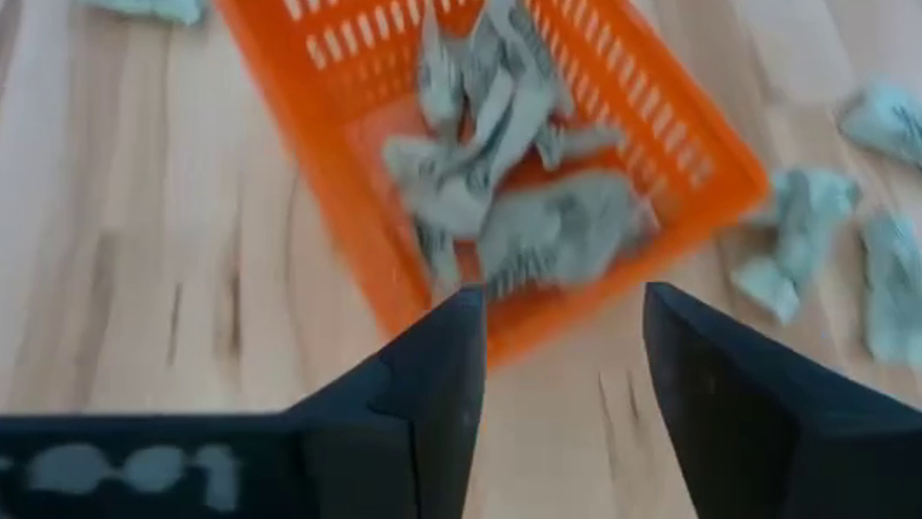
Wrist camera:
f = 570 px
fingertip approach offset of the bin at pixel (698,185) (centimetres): 8
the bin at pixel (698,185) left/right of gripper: right
